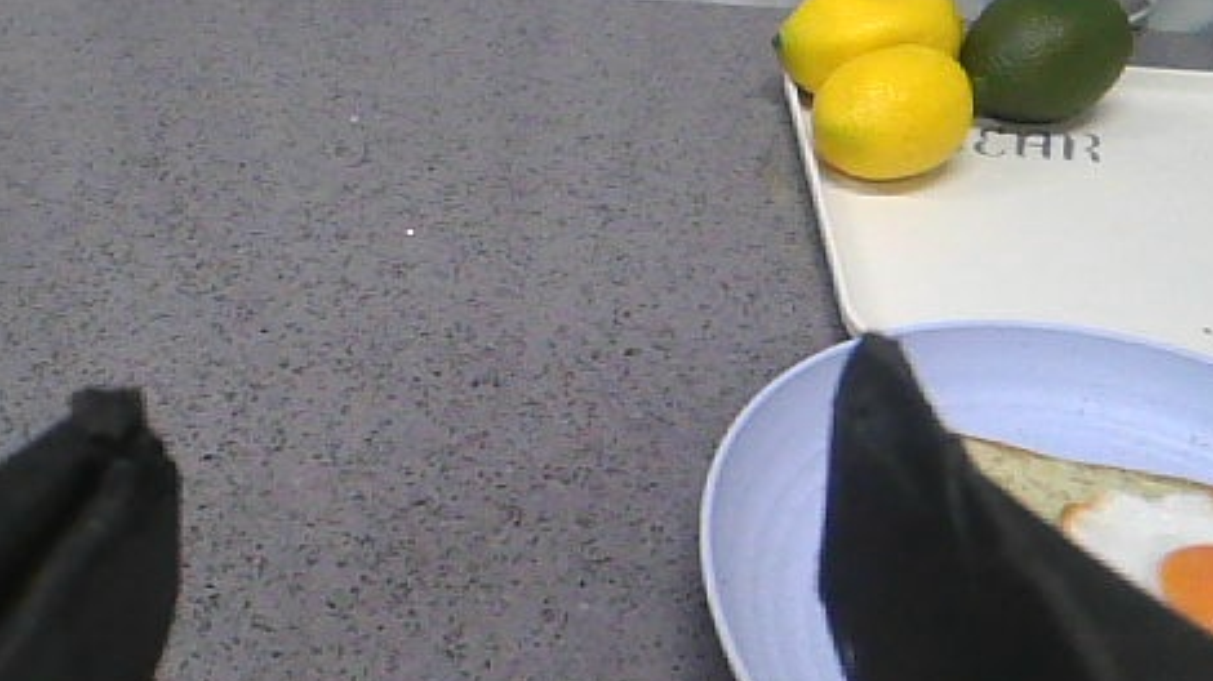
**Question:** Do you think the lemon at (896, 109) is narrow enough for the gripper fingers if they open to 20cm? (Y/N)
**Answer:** Y

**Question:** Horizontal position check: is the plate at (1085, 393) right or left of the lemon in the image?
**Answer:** right

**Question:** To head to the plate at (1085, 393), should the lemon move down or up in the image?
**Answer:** down

